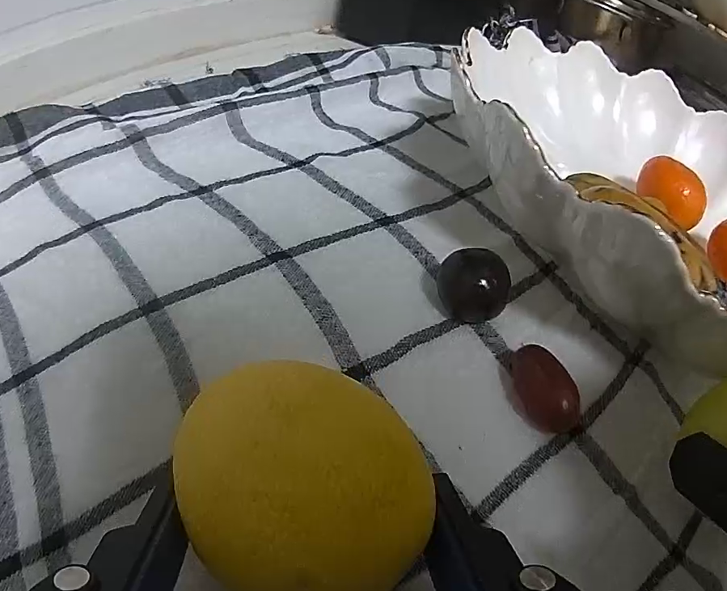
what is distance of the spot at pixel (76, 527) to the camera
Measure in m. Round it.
0.11m

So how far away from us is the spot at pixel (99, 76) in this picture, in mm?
316mm

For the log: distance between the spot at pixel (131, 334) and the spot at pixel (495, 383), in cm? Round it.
13cm

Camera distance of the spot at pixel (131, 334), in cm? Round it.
16cm

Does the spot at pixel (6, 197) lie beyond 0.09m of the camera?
yes

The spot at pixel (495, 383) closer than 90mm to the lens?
no

